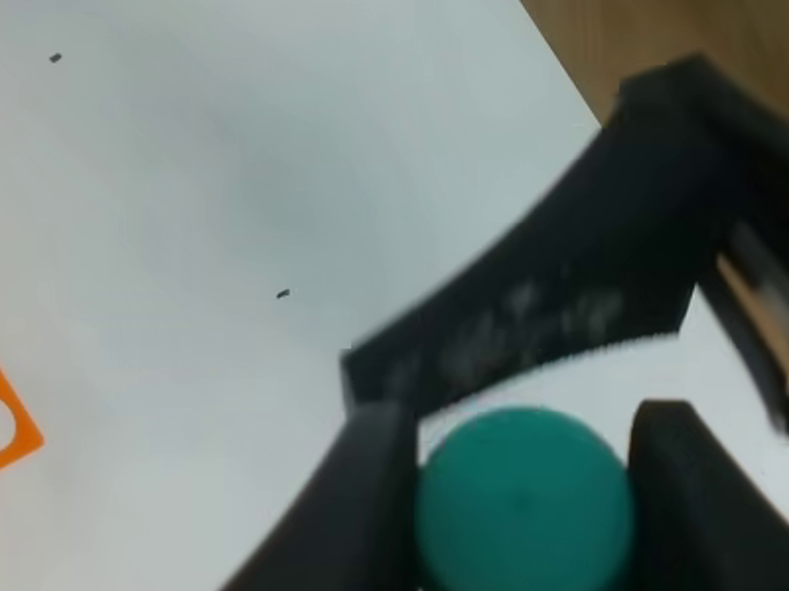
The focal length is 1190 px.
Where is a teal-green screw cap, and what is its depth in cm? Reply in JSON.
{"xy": [523, 495], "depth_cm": 10.7}
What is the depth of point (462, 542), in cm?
10.5
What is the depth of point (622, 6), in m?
2.38
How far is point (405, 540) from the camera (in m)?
0.10
